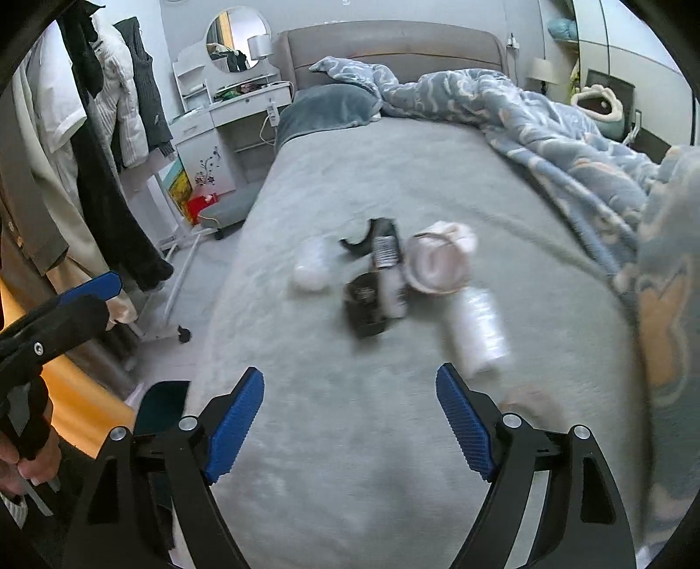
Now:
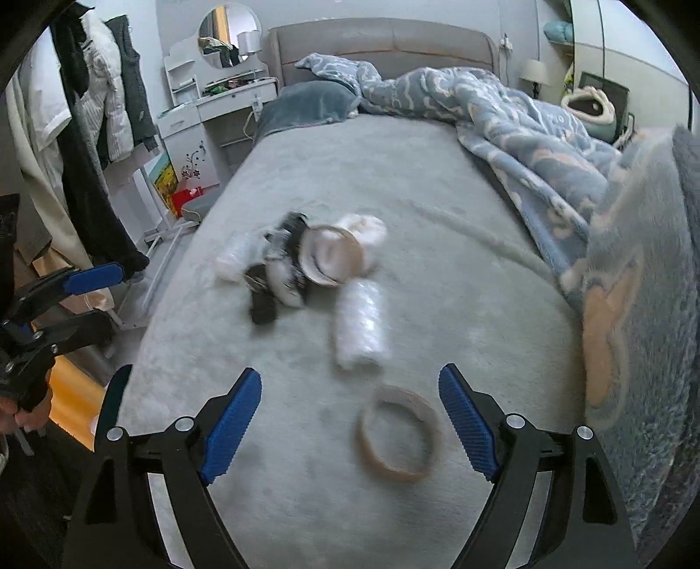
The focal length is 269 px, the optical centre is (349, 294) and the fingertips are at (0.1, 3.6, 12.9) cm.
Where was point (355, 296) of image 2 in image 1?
[470, 304]
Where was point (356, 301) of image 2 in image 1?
[472, 309]
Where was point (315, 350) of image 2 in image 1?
[432, 361]
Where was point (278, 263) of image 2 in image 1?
[387, 272]
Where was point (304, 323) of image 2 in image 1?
[411, 334]
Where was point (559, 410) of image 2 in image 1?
[628, 396]
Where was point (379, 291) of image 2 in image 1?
[488, 298]
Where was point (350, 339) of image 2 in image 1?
[477, 347]
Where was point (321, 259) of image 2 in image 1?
[423, 267]
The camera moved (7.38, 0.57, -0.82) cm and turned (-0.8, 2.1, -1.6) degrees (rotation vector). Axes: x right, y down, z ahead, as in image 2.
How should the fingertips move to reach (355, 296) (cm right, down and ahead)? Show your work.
Same point in image 1: (470, 304)
Lens distortion: too large to triangulate
Depth by eye: about 18.3 cm
Right of the camera = (x - centre x) * depth / focal length = (355 - 349) * 18.3 / 269 = 0.4 cm
Down from the camera = (y - centre y) * depth / focal length = (296 - 294) * 18.3 / 269 = 0.1 cm
Offset = (right, down, depth) - fingertips = (0.4, 0.1, 18.3) - (0.1, 3.6, 12.9) = (0.3, -3.5, 5.4) cm
Is that point where the fingertips would close? no
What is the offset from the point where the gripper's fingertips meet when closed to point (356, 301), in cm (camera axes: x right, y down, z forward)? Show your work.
Same point in image 1: (472, 309)
Lens distortion: too large to triangulate
Depth by eye: about 18.0 cm
Right of the camera = (x - centre x) * depth / focal length = (356 - 349) * 18.0 / 269 = 0.5 cm
Down from the camera = (y - centre y) * depth / focal length = (301 - 294) * 18.0 / 269 = 0.5 cm
Offset = (right, down, depth) - fingertips = (0.5, 0.5, 18.0) - (0.1, 3.6, 12.9) = (0.4, -3.1, 5.1) cm
Is that point where the fingertips would close? no
